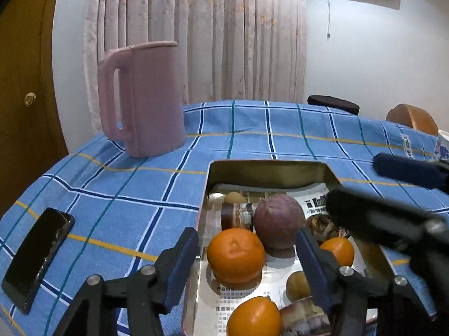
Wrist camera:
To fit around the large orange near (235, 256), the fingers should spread 5 cm.
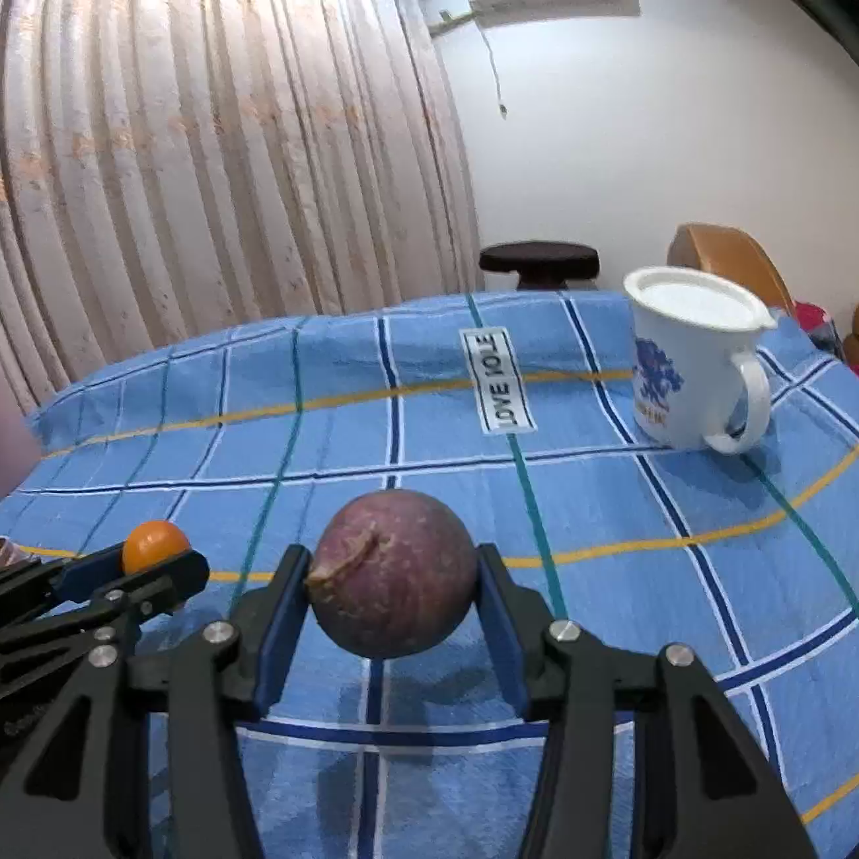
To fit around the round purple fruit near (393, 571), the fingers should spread 4 cm.
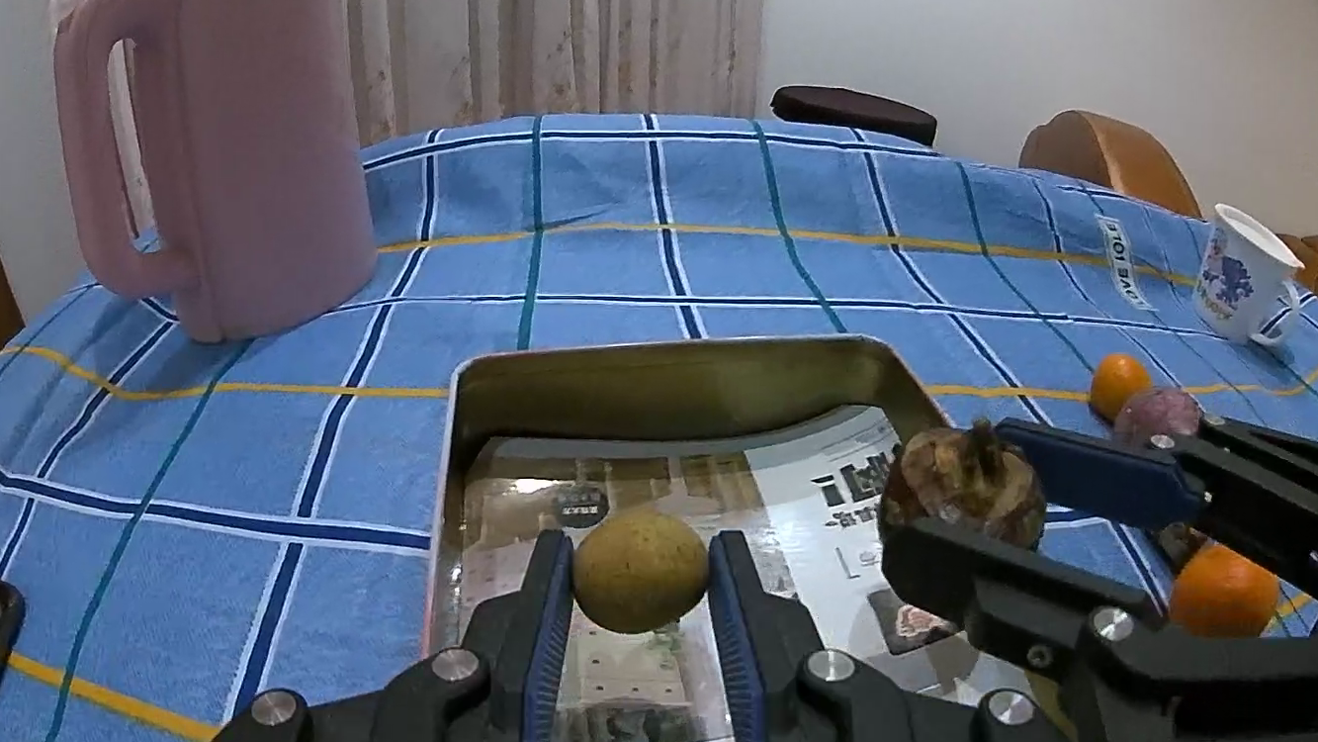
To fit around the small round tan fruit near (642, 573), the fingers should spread 3 cm.
